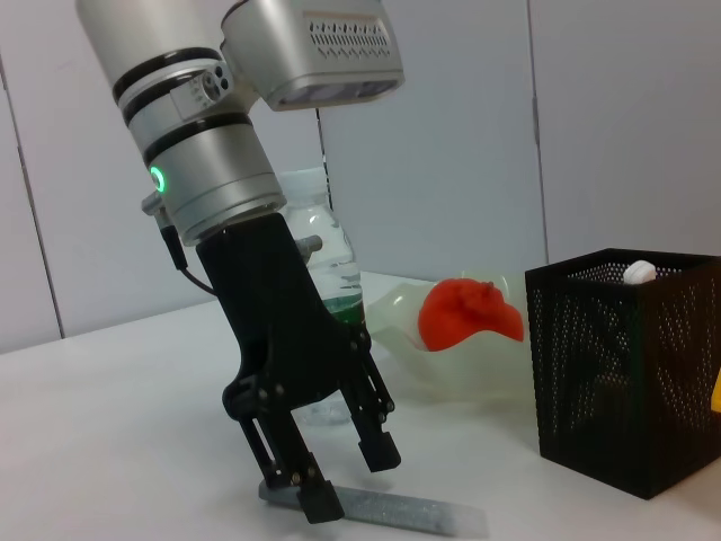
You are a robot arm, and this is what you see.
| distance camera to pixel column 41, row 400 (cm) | 61.6 |
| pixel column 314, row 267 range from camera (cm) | 45.5 |
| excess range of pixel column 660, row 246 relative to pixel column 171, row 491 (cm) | 20.2 |
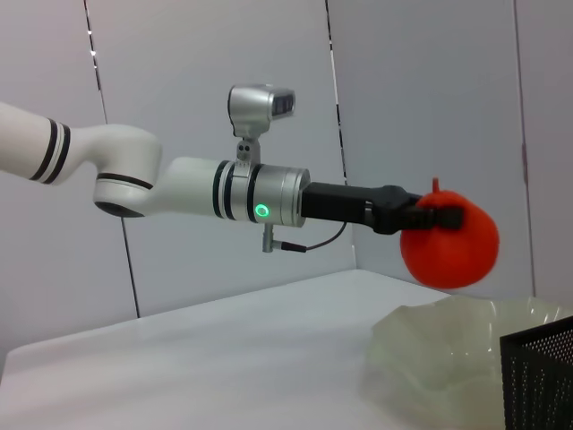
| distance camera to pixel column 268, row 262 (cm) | 96.4 |
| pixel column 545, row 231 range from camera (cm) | 63.9 |
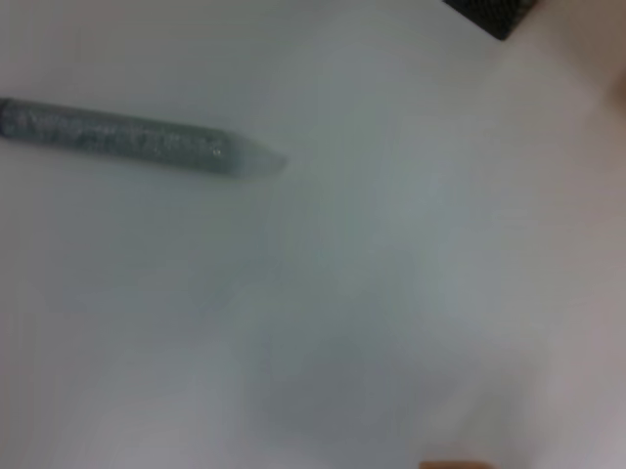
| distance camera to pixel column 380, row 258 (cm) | 19.5 |
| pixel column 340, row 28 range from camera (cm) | 20.3 |
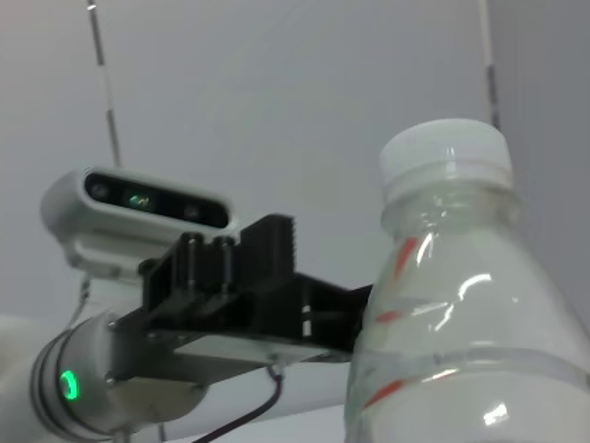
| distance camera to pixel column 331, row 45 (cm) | 87.2 |
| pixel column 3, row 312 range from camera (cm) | 81.1 |
